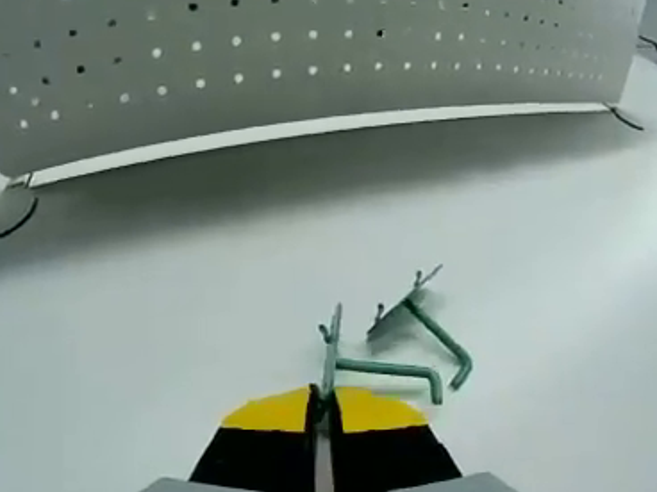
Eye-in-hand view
Q1. If you stretched a string from point (482, 202) straight to point (375, 327), how long would it be?
A1. 121 millimetres.

Q2. If you stretched a string from point (124, 305) straight to point (556, 430), how long would it be?
A2. 193 millimetres.

Q3. If you stretched a string from point (181, 116) straight to point (441, 355), how long would it be?
A3. 213 millimetres.

Q4. Please tell me the depth of point (181, 116) as seen from the camera.
A4. 230 millimetres.

Q5. Which is the more faraway one, point (441, 355) or point (482, 202)?
A5. Point (482, 202).

